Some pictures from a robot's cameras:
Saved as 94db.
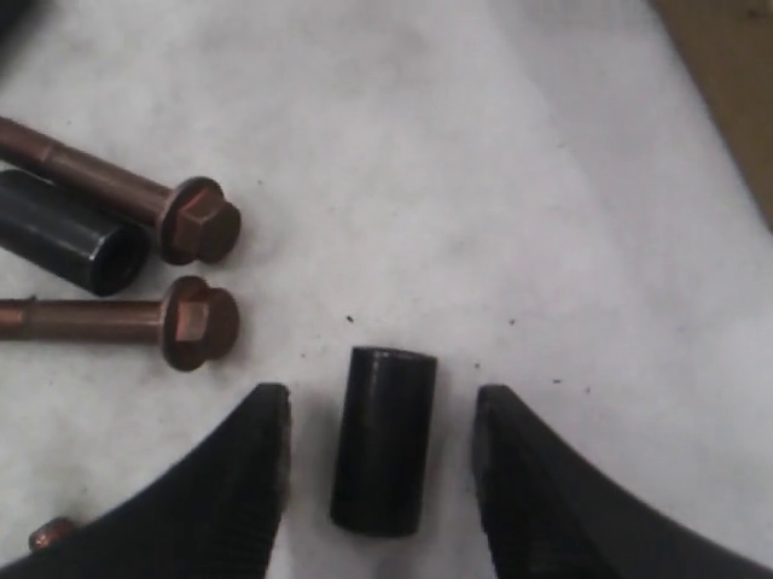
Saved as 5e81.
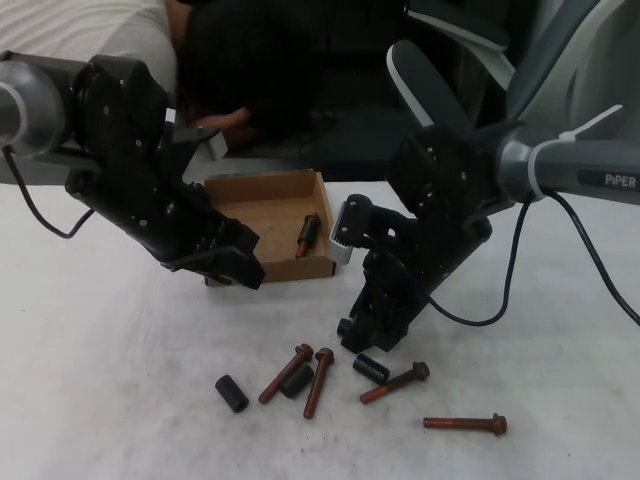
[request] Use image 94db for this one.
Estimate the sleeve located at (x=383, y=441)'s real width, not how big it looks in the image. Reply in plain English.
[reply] Roughly 1.8cm.
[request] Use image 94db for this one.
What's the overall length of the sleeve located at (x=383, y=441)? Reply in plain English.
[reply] It comes to about 3.7cm.
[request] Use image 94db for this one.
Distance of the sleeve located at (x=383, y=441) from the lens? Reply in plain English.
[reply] Estimated at 12.0cm.
